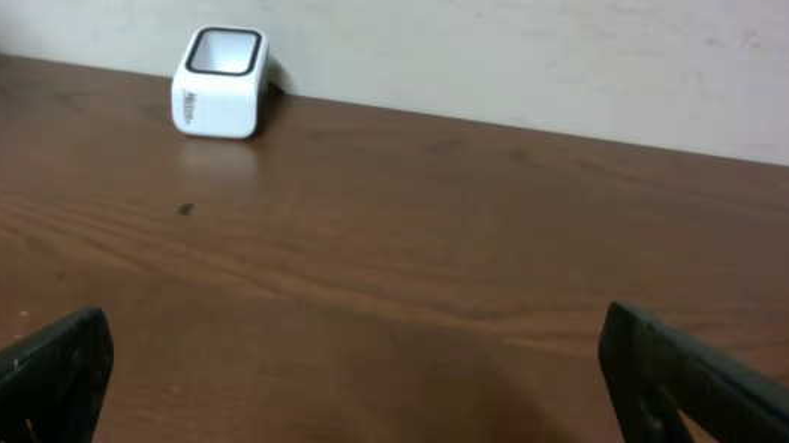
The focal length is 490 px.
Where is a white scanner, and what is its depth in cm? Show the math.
Location: (219, 84)
Edges: (174, 77), (263, 86)
Span in pixels = sqrt((263 - 174)^2 + (86 - 77)^2) = 89 px
Real span: about 9.0 cm
Distance from the camera = focal length * real span / span in pixels = 490 * 9.0 / 89 = 49.6 cm
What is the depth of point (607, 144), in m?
0.563
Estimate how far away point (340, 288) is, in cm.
33.6
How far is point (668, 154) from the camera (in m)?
0.551
